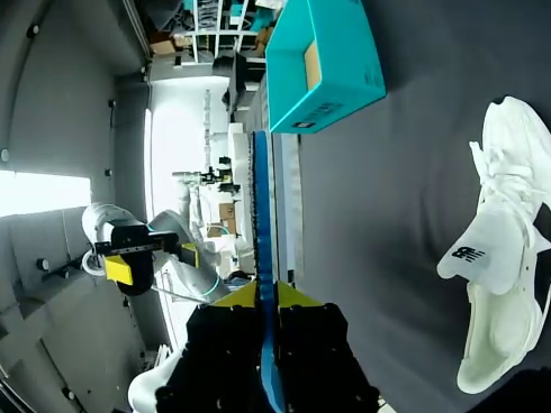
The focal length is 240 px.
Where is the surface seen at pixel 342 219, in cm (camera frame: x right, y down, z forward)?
(17.1, 3.4, 58.7)

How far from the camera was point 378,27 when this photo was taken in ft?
1.084

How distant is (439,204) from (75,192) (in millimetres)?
2593

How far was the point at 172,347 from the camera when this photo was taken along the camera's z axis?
4.435 meters

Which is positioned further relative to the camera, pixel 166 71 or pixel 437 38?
pixel 166 71

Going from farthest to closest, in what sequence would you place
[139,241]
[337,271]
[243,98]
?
[243,98]
[337,271]
[139,241]

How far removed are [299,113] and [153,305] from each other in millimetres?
5312

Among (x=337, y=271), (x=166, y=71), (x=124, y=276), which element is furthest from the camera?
(x=166, y=71)

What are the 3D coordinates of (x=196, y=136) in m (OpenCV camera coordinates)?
(-1.565, -1.383, 4.348)

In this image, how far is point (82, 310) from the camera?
2.424m

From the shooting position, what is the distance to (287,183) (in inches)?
50.81

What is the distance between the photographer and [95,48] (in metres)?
2.489

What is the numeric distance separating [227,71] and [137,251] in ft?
15.004

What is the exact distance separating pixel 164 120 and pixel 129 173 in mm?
1307

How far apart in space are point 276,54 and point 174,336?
18.685 ft

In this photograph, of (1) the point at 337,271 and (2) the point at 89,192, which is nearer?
(1) the point at 337,271

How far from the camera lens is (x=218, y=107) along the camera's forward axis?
4325mm

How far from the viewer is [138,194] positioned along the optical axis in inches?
166.93

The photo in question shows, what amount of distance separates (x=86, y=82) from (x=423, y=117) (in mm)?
4569

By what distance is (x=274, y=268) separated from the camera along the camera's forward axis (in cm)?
137.4

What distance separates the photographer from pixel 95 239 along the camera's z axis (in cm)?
32.6

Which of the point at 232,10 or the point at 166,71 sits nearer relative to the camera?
the point at 232,10

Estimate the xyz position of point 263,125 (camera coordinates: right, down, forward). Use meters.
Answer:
(-0.072, -0.506, 1.408)
